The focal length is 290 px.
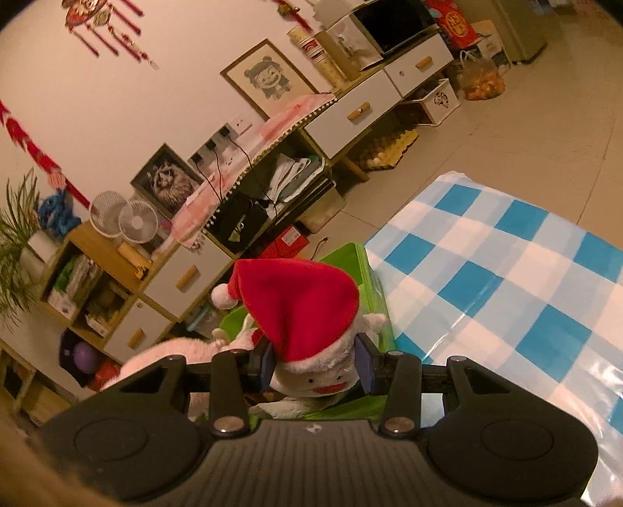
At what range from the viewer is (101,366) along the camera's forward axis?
1.09 metres

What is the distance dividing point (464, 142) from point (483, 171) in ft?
0.76

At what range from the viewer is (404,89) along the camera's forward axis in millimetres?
1053

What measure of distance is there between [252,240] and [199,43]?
0.96 m

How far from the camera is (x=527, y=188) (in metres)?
0.64

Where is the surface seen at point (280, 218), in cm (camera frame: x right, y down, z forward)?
(-13.0, -20.7, 112.0)

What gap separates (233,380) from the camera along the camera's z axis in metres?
0.08

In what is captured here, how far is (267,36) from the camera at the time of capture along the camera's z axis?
1.02 m

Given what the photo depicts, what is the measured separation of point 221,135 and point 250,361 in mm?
1267

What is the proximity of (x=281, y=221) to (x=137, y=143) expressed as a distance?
0.76 m

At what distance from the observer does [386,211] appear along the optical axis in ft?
3.27

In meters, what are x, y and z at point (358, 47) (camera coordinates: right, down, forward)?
(0.196, -0.965, 0.972)

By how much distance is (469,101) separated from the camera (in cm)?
110.7

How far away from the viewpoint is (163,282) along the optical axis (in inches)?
40.88

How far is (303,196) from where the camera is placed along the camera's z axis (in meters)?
1.11

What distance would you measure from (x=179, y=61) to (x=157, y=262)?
2.975 ft

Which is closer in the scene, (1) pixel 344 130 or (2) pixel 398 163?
(1) pixel 344 130

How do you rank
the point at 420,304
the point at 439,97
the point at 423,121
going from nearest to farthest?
the point at 420,304, the point at 439,97, the point at 423,121

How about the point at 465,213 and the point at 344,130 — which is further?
the point at 344,130

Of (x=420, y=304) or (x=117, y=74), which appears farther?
(x=117, y=74)

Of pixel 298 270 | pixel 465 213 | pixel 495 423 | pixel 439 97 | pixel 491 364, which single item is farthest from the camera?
pixel 439 97

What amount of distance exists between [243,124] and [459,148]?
92.4 cm

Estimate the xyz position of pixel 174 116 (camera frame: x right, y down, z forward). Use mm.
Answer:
(-611, -679, 1038)
